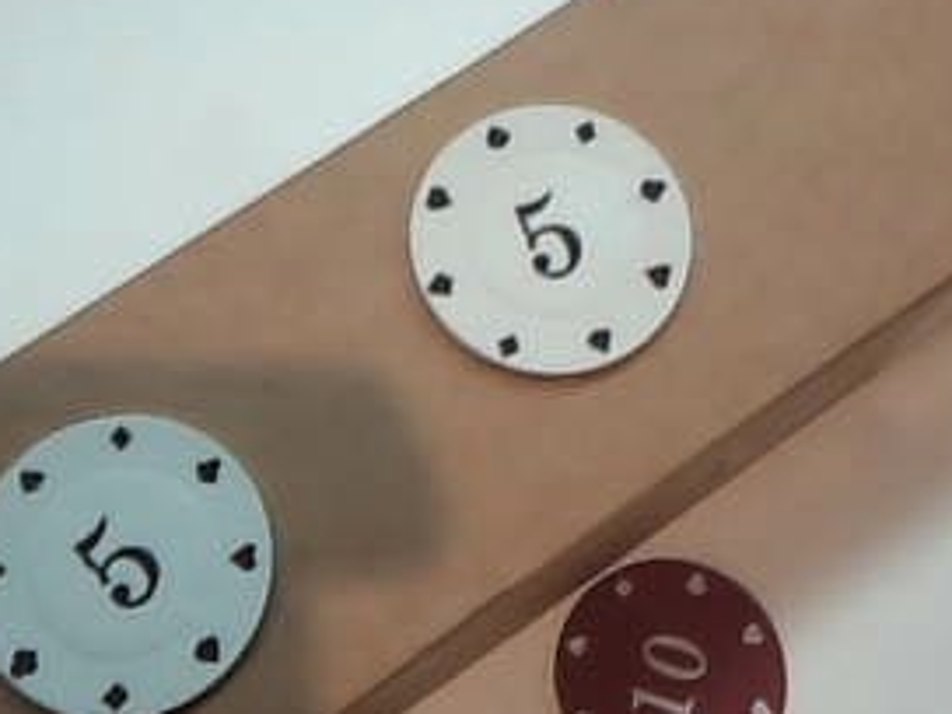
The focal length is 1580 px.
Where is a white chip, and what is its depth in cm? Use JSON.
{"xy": [124, 547], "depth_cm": 20.2}
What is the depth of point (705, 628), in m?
0.268
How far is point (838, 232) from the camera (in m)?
0.219
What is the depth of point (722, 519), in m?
0.275
